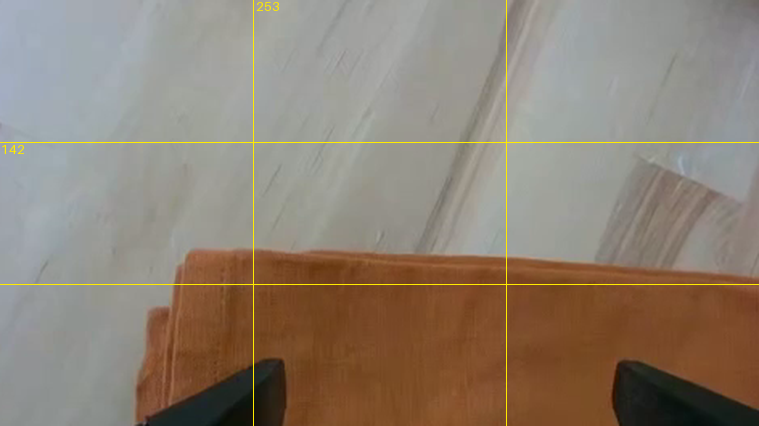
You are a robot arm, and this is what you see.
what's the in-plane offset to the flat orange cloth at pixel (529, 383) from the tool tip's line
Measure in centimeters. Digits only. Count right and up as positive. [2.9, -2.7]
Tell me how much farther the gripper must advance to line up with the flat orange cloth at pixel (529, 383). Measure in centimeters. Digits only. 4.6
